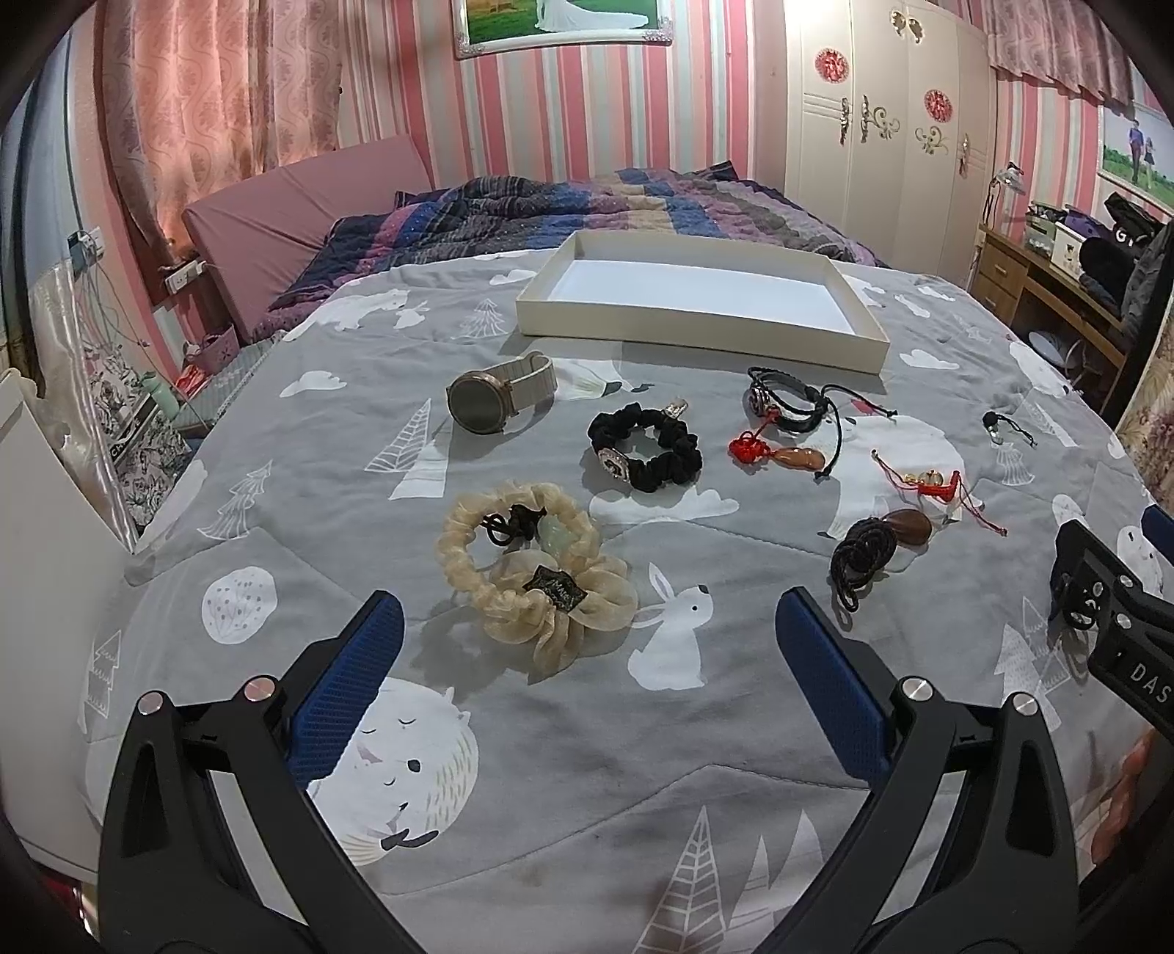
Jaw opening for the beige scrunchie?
roughly 6.2 cm

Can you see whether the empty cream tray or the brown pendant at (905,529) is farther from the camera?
the empty cream tray

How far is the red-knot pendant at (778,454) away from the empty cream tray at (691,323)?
roughly 14.3 cm

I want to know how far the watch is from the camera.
roughly 27.8 cm

